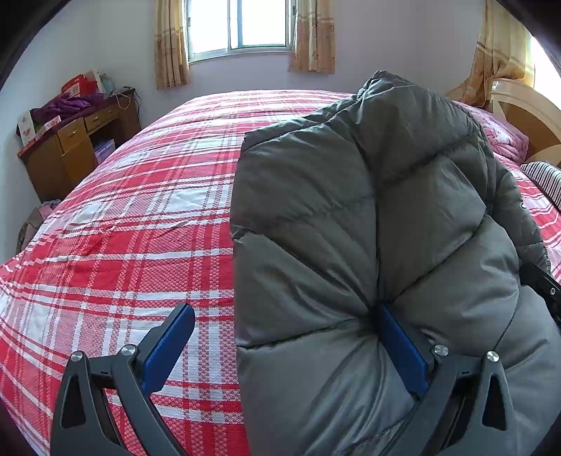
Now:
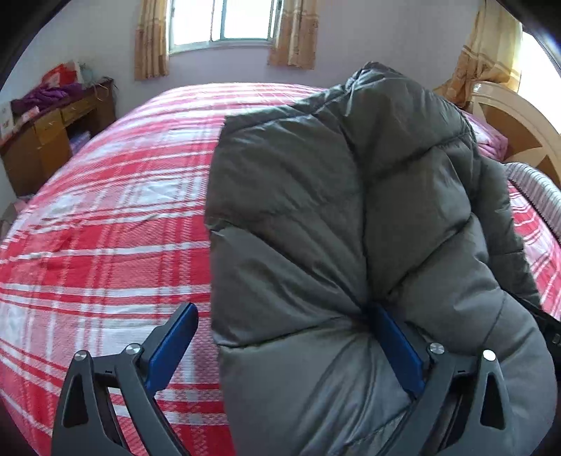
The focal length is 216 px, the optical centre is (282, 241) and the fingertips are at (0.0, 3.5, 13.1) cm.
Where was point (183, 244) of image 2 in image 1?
[213, 250]
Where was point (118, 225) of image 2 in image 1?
[147, 231]
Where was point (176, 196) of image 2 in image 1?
[205, 204]
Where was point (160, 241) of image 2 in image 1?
[189, 247]
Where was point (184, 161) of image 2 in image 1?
[212, 169]
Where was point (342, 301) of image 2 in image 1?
[354, 303]
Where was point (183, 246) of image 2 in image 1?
[213, 252]
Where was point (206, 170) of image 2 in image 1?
[233, 178]
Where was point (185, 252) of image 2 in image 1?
[214, 258]
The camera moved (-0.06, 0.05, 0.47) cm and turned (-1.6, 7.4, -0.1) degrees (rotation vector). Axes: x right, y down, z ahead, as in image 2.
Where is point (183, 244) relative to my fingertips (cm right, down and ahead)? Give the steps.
Same point in image 1: (213, 250)
Lens distortion: small
Without the rotation = (213, 250) rotated by (1.6, -7.4, 0.1) degrees = (181, 244)
Shift in x = 181 - 183 = -2 px, too small to triangulate
Depth by eye: about 15.9 cm
Right of the camera: about -7.9 cm
Down from the camera: about 0.3 cm
Offset = (right, down, depth) - fingertips = (-7.9, 0.3, 15.9) - (0.0, 3.5, 13.1) = (-7.9, -3.2, 2.8) cm
Between the fingers? no
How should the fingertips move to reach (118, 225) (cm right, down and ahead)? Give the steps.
Same point in image 1: (147, 231)
Lens distortion: too large to triangulate
Depth by eye: about 15.9 cm
Right of the camera: about -15.4 cm
Down from the camera: about -1.5 cm
Offset = (right, down, depth) - fingertips = (-15.4, -1.5, 15.9) - (0.0, 3.5, 13.1) = (-15.4, -5.0, 2.8) cm
Between the fingers? no
